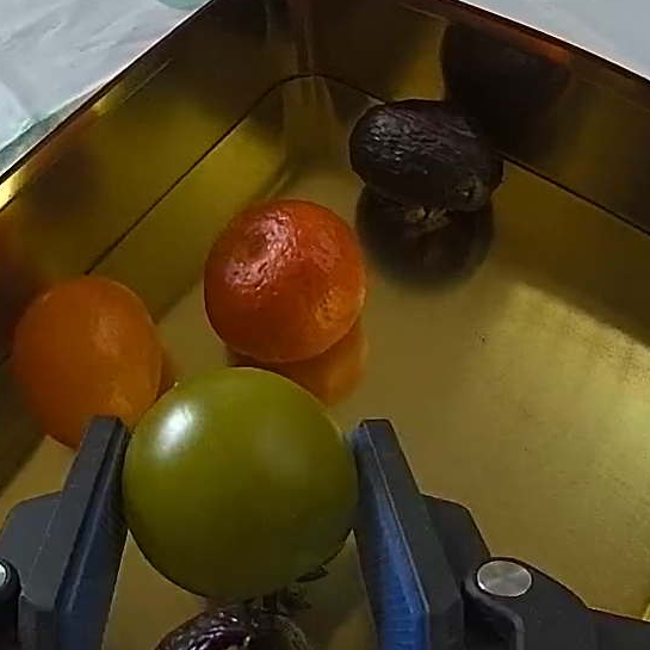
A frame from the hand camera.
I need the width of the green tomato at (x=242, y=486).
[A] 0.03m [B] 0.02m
A
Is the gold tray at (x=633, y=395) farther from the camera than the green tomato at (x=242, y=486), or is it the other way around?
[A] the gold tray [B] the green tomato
A
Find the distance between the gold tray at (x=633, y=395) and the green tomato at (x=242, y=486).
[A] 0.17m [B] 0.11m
B
